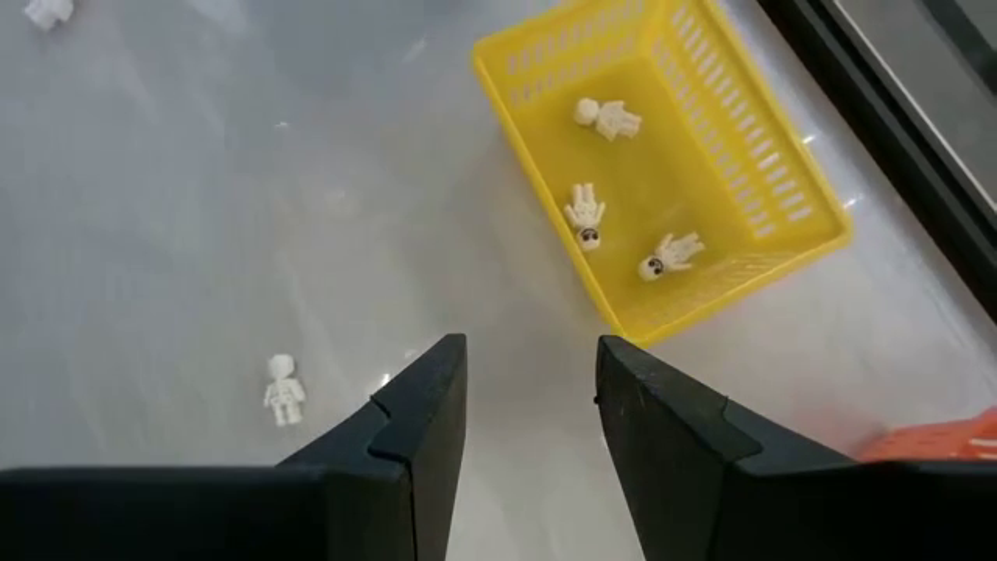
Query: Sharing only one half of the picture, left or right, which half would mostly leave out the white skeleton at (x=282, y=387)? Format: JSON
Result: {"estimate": "right"}
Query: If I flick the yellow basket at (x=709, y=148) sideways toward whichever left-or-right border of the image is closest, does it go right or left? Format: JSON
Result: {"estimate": "right"}
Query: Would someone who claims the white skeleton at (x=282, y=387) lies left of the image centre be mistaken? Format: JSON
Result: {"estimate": "no"}
